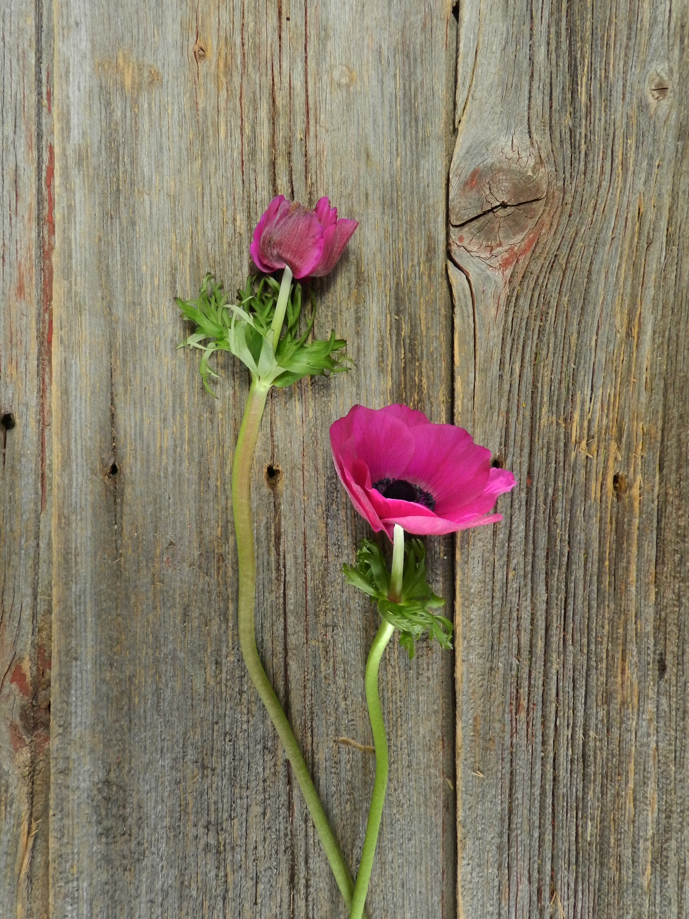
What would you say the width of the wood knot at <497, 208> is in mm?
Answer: 39 mm
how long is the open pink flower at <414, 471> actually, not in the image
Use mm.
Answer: 67 mm
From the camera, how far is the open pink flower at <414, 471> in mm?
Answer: 261 mm
